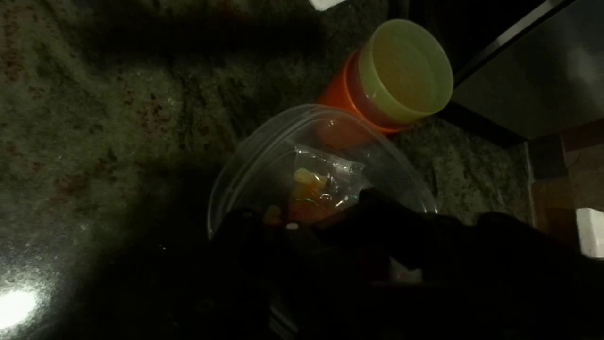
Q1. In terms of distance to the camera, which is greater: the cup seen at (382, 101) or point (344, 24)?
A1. point (344, 24)

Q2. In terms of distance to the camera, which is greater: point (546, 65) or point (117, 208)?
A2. point (546, 65)

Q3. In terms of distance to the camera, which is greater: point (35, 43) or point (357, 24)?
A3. point (357, 24)

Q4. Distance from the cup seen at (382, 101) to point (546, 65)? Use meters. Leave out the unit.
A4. 0.183

